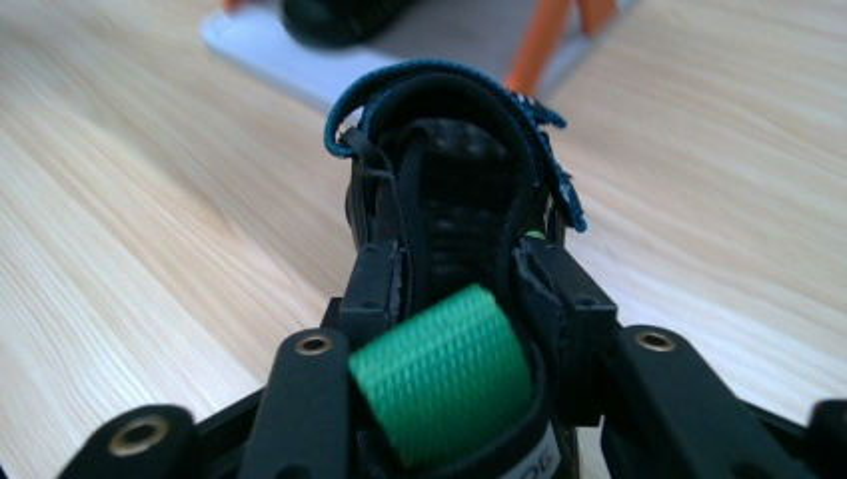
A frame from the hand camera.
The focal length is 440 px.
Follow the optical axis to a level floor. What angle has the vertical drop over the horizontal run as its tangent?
56 deg
